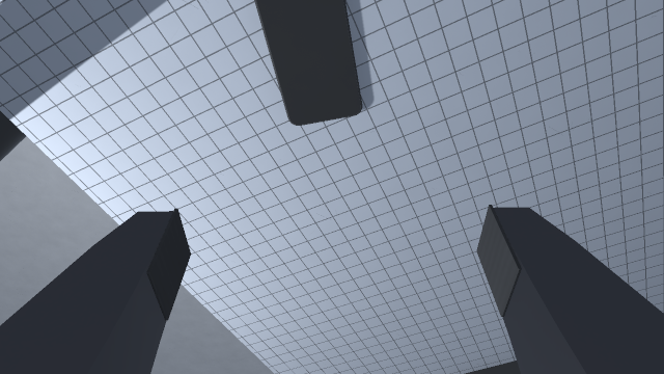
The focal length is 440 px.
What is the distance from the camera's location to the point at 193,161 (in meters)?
0.44

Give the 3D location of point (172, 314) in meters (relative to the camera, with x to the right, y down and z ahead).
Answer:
(-0.738, 0.589, 2.022)

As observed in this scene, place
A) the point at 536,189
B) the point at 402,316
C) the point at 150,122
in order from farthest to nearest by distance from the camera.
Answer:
1. the point at 402,316
2. the point at 536,189
3. the point at 150,122

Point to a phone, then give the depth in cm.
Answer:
(311,58), 36.8 cm

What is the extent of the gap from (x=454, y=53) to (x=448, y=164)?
0.12 m

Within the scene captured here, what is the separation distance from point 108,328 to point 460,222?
0.46 metres

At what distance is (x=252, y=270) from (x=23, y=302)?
1.95 meters

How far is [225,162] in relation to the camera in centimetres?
43.9

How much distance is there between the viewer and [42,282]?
1.87 meters

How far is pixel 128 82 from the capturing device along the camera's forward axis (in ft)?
1.26

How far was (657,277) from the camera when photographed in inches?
22.14

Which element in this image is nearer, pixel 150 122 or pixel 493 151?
pixel 150 122

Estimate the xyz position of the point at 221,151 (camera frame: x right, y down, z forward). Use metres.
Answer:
(-0.109, -0.035, 0.431)

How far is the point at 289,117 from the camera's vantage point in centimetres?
40.1

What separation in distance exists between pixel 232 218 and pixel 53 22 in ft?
0.80

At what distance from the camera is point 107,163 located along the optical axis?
1.433 feet

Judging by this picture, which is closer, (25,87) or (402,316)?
(25,87)

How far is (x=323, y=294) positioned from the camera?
0.57 meters
